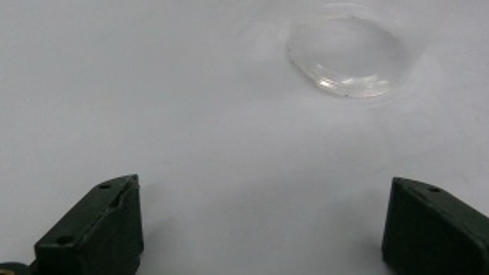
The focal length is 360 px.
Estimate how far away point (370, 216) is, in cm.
11.1
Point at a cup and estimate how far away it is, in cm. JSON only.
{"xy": [349, 55], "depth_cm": 14.6}
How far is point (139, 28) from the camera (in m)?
0.154
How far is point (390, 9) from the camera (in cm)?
16.1
